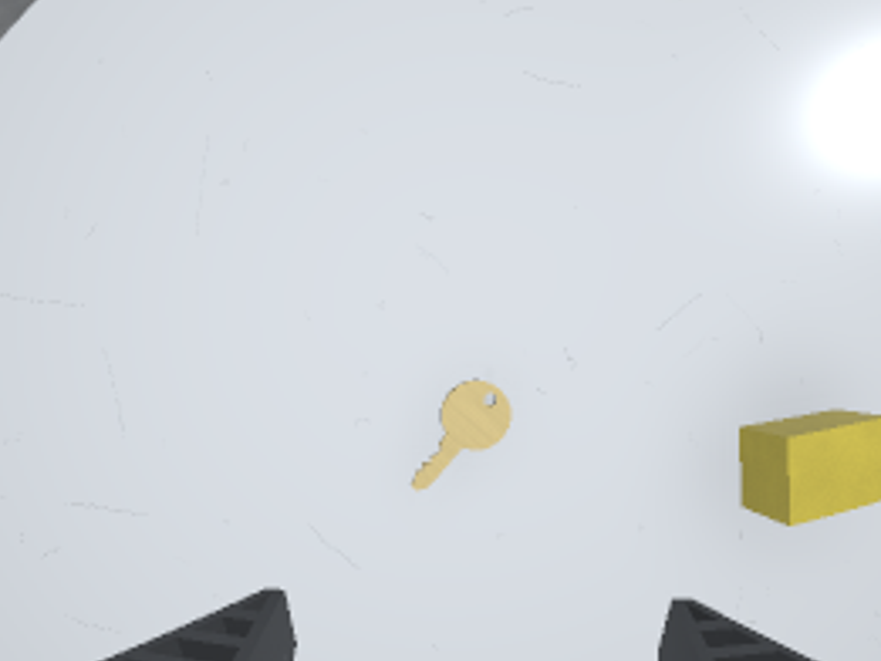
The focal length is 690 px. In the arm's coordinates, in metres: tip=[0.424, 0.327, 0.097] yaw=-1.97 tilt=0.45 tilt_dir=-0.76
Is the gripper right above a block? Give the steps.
Block: at (815, 463)
Where the gripper would land: (434, 521)
Error right in the picture ≈ 0.111 m
Error up in the picture ≈ 0.019 m
Picture right, in the arm's axes = (cos(yaw), sin(yaw)) = (cos(-1.97), sin(-1.97)) = (-0.389, -0.921)
Picture up, in the arm's axes = (-sin(yaw), cos(yaw)) = (0.921, -0.389)
Move = error right × picture right + error up × picture up = 0.111 × (-0.389, -0.921) + 0.019 × (0.921, -0.389) = (-0.026, -0.110) m
Goal = tip + move = (0.424, 0.327) + (-0.026, -0.110) = (0.398, 0.217) m
Length of the move = √((-0.026)² + (-0.110)²) = 0.113 m
Lined up (within 0.02 m)? 0.113 ≥ 0.02, so no
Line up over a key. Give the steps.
Key: at (467, 426)
Where the gripper would land: (434, 521)
Error right in the picture ≈ 0.008 m
Error up in the picture ≈ 0.029 m
Picture right, in the arm's axes = (cos(yaw), sin(yaw)) = (cos(-1.97), sin(-1.97)) = (-0.389, -0.921)
Picture up, in the arm's axes = (-sin(yaw), cos(yaw)) = (0.921, -0.389)
Move = error right × picture right + error up × picture up = 0.008 × (-0.389, -0.921) + 0.029 × (0.921, -0.389) = (0.024, -0.019) m
Goal = tip + move = (0.424, 0.327) + (0.024, -0.019) = (0.448, 0.308) m
Length of the move = √(0.024² + (-0.019)²) = 0.031 m
Already lined up (within 0.02 m)? 0.031 ≥ 0.02, so no
